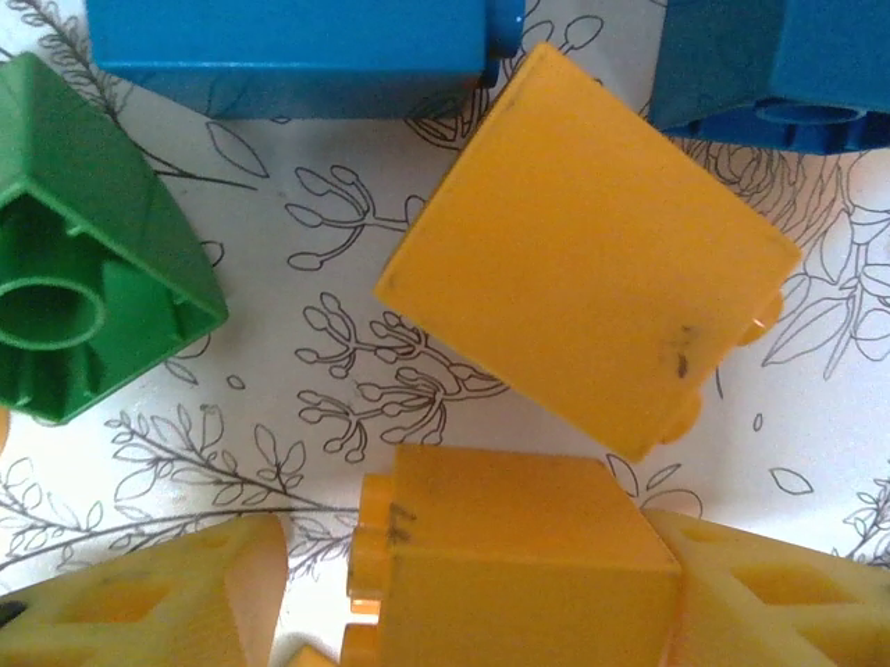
To place the small green lego seen at (109,288) at the yellow block seen at (576,257), the robot would have to move it horizontally to the right in the image.
To place the small green lego seen at (109,288) at the orange lego seen at (498,559), the robot would have to move it horizontally to the right in the image.
Considering only the image's vertical axis, the way the orange lego seen at (498,559) lies from the yellow block seen at (576,257) is down.
